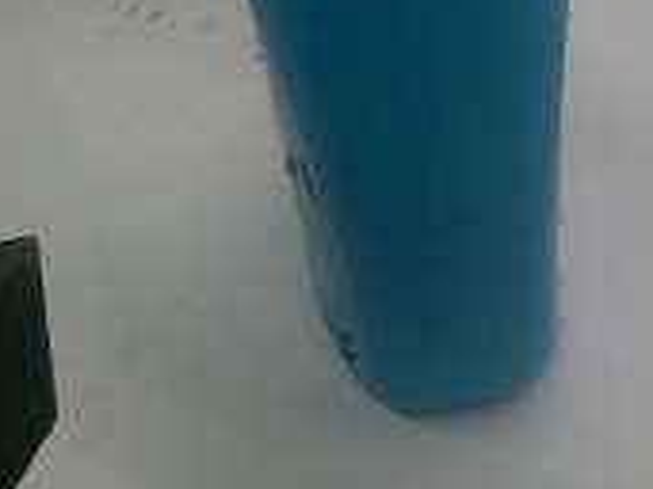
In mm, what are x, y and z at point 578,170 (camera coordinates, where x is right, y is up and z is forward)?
(66, 20, 217)

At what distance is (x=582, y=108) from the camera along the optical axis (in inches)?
9.08

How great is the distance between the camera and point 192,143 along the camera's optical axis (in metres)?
0.25

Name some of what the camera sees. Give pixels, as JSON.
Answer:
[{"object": "bottle", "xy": [402, 55]}]

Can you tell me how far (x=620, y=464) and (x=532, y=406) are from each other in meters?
0.02

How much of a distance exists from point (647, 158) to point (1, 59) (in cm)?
22.4

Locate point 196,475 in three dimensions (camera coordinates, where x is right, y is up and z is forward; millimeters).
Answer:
(-28, -51, 184)

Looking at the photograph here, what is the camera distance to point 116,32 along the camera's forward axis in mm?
297

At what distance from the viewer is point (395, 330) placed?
0.16 metres

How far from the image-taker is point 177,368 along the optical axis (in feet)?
0.67

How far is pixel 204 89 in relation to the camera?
0.27m

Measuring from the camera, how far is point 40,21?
31.1 cm

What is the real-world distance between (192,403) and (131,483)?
2.2cm

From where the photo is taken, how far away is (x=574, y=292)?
19.3cm

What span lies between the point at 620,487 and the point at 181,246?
0.13 meters
